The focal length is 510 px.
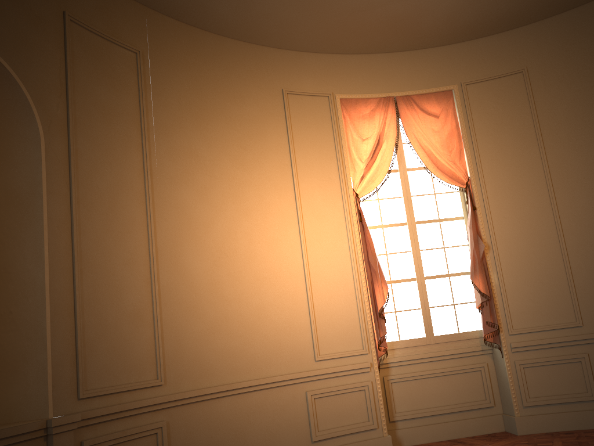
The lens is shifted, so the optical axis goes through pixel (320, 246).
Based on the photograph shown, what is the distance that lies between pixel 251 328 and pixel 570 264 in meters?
3.25

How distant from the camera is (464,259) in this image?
18.6 feet

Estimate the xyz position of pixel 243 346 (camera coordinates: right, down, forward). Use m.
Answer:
(-0.68, 0.88, 4.55)

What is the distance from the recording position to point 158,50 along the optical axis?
4.60 m

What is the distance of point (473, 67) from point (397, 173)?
1.46 metres

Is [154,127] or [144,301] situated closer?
[144,301]

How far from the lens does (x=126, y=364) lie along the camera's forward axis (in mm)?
3716

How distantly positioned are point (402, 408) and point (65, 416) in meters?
3.29

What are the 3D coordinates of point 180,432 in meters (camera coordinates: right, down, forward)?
(-1.08, 1.43, 3.96)

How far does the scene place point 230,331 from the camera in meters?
4.49

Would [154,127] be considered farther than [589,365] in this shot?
No

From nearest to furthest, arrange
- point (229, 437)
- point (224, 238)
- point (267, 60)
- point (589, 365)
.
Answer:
1. point (229, 437)
2. point (224, 238)
3. point (589, 365)
4. point (267, 60)

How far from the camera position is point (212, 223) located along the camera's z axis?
15.1 ft

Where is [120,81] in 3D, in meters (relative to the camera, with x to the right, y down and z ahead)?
(-1.64, -1.35, 4.21)

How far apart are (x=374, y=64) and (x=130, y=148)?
3004 mm

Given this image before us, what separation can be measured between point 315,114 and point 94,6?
2.29m

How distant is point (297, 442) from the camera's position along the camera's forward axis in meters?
4.64

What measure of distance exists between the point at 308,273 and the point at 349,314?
587 mm

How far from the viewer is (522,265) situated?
17.5ft

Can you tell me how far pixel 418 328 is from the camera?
5.49 metres

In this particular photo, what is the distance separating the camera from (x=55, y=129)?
3578mm

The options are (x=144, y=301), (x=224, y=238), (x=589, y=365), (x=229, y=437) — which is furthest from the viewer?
(x=589, y=365)

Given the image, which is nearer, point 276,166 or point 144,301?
point 144,301
